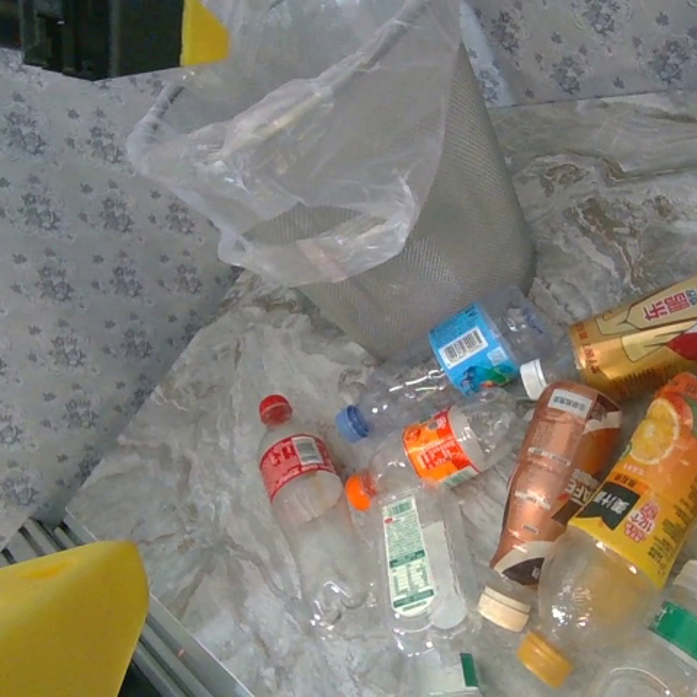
Was the camera aimed too far left to have the white cap at (498, 609) centred?
yes

Suppose the camera were aimed squarely at the blue cap at (350, 421). Which way, left or right, should it pan to center the white cap at (498, 609)?
right

